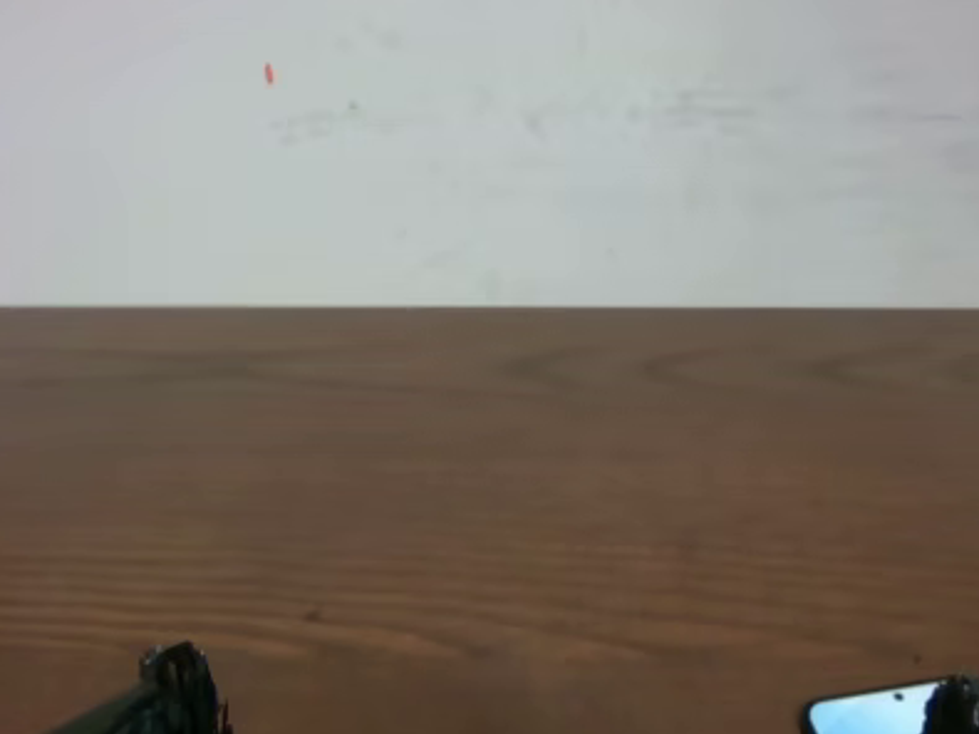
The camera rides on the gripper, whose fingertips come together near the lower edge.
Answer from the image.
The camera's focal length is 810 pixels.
the phone side relative to gripper (left/right): Right
vertical error from the tool axis to the phone, wrist view: Down by 14.4 cm
the phone depth along approach from the jaw tips: 13.9 cm
